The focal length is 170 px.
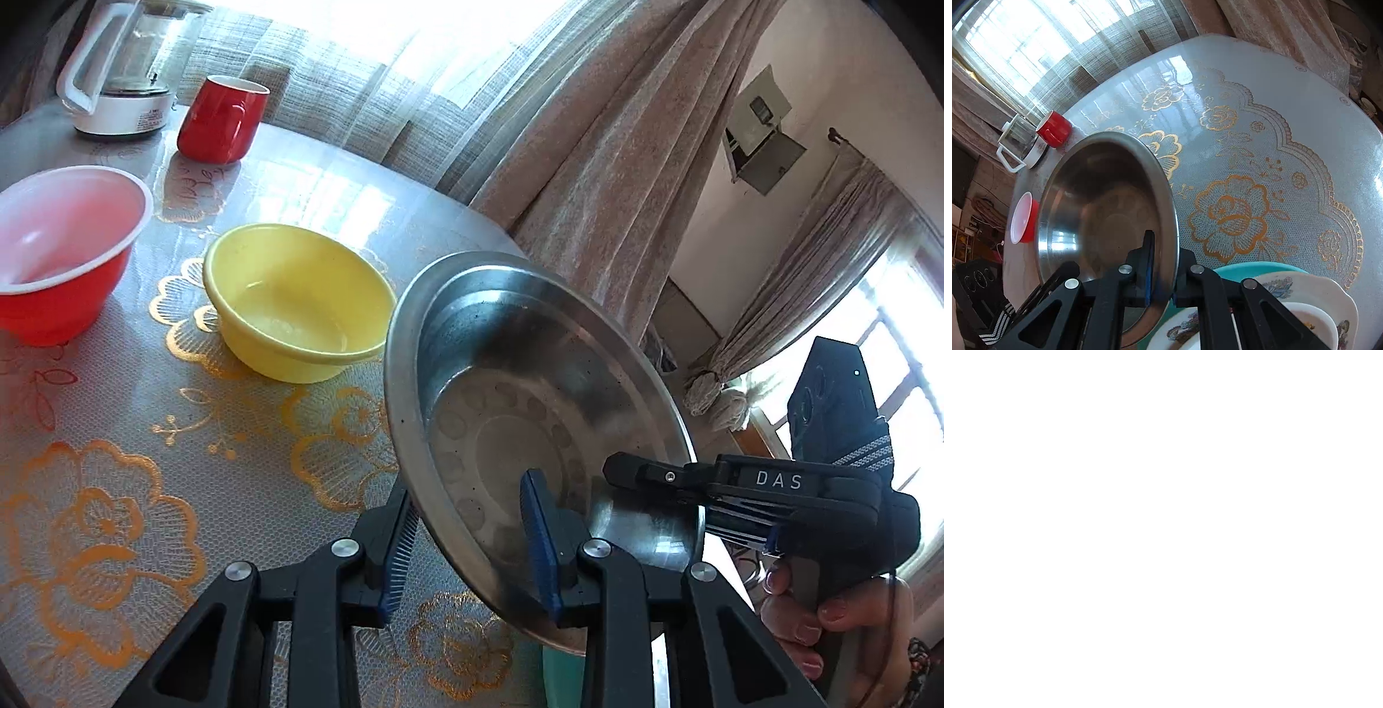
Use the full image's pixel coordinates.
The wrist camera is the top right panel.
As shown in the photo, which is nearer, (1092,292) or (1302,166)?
(1092,292)

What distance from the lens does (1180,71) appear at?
1.204 feet

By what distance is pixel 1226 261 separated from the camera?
145mm

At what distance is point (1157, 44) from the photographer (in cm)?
70.7

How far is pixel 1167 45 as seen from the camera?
71.5cm

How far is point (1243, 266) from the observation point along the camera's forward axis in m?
0.12

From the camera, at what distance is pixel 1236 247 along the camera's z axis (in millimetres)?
148

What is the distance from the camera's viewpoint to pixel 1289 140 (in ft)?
0.59

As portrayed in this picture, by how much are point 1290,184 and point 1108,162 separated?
184 mm

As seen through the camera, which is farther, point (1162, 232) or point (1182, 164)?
point (1182, 164)

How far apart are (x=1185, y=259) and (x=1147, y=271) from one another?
0.02m

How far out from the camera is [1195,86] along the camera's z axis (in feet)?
1.00

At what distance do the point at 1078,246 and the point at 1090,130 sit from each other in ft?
0.99

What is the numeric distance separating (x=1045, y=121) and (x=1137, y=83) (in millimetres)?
268

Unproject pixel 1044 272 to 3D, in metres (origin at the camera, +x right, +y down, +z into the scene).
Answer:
(-0.126, 0.098, 0.123)

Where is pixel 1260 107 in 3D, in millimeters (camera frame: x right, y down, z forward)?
(140, -103, 221)

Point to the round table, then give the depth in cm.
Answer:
(1263, 133), 19.9 cm

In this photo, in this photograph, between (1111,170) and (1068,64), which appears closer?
(1111,170)
